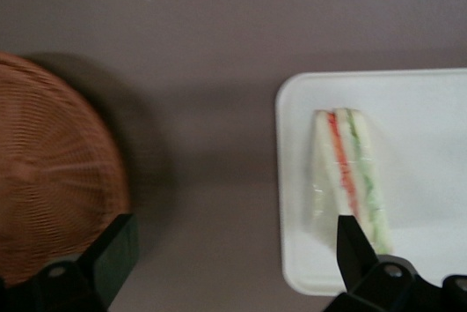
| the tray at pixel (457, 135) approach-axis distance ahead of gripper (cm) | 19 |
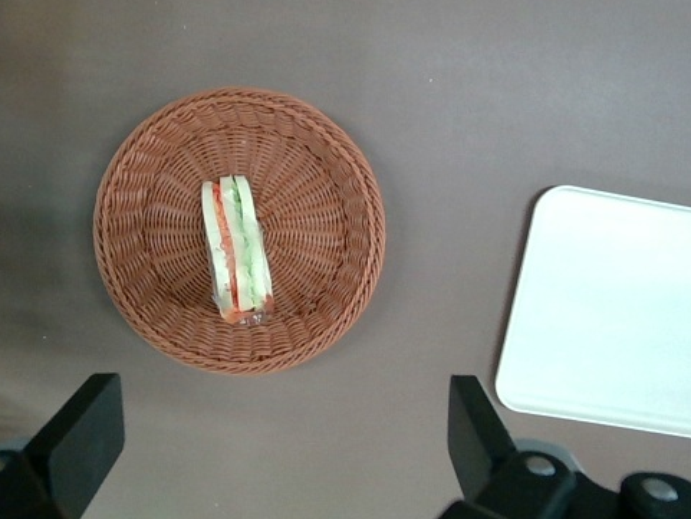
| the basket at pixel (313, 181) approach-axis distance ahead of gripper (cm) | 43 |
